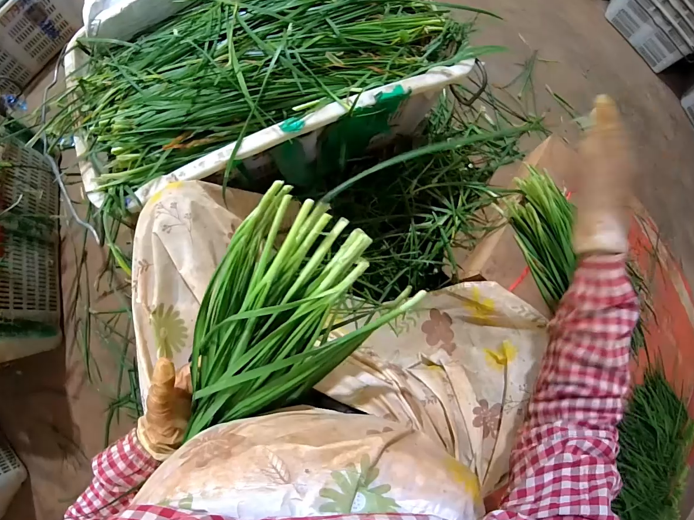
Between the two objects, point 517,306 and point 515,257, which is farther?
point 515,257

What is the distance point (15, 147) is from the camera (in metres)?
0.54

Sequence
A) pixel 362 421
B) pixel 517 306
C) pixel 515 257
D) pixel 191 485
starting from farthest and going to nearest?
pixel 515 257, pixel 517 306, pixel 362 421, pixel 191 485

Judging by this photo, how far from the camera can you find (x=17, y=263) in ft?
1.81

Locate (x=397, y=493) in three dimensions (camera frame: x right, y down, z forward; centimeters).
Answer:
(3.9, 15.3, 20.2)

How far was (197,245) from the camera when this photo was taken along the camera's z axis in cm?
38.0

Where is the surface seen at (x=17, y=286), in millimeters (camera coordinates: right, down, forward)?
(-717, 42, 543)

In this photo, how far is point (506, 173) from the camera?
2.452ft

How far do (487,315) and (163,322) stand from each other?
0.48 meters

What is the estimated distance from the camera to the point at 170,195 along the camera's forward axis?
390mm

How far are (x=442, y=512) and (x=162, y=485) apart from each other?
0.649 feet

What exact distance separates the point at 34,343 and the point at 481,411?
3.019ft

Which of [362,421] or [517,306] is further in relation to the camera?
[517,306]

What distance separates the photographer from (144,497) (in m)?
0.19

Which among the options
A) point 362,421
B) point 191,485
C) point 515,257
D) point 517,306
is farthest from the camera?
point 515,257

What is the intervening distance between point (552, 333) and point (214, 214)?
40.3 cm

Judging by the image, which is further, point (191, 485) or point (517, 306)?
point (517, 306)

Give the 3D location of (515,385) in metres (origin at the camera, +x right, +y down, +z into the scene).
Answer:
(0.223, 0.155, 0.410)

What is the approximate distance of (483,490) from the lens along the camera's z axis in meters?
0.38

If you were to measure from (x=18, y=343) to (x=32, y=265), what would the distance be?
19.6 cm

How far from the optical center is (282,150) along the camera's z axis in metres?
0.56

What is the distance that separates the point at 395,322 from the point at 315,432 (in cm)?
44.9

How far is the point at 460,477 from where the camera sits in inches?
9.18
